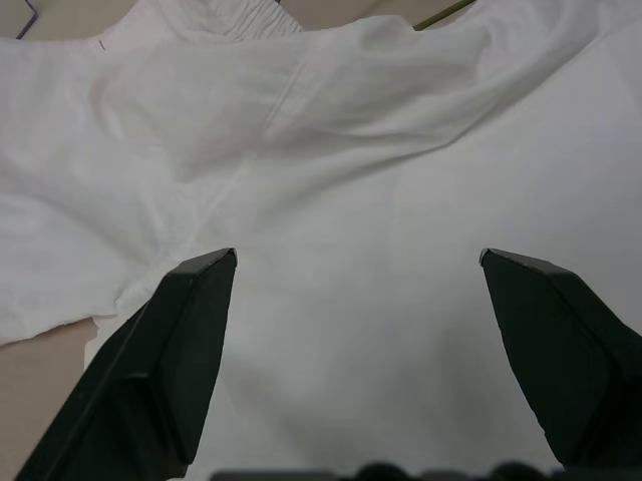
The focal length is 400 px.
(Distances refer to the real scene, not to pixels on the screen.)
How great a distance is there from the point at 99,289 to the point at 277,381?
10.8 cm

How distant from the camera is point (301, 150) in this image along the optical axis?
0.676ft

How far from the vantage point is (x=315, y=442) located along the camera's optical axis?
139 mm

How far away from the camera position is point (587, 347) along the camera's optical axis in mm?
64

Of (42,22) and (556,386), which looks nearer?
(556,386)

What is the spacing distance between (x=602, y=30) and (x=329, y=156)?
0.511ft

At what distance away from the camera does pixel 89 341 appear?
0.616 feet

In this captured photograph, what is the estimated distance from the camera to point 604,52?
195 mm

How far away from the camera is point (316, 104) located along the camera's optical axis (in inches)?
8.21

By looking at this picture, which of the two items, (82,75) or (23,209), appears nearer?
(23,209)

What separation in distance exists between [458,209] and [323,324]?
7.8 centimetres

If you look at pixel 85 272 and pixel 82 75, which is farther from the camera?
pixel 82 75

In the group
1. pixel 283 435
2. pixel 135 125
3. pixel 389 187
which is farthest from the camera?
pixel 135 125

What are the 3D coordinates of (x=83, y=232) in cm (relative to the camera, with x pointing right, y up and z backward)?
(-13.0, 0.6, -21.6)

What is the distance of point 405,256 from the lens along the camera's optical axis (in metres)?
0.17

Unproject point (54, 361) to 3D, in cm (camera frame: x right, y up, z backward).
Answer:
(-12.7, -5.7, -18.7)

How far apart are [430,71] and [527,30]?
59 mm

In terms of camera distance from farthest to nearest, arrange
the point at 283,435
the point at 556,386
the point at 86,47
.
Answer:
1. the point at 86,47
2. the point at 283,435
3. the point at 556,386

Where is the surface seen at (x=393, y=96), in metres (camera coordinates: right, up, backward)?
(0.039, 0.077, -0.208)

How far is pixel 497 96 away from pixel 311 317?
144 mm

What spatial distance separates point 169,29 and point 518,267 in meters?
0.34

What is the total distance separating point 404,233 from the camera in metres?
0.17

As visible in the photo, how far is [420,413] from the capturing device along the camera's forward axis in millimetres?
134
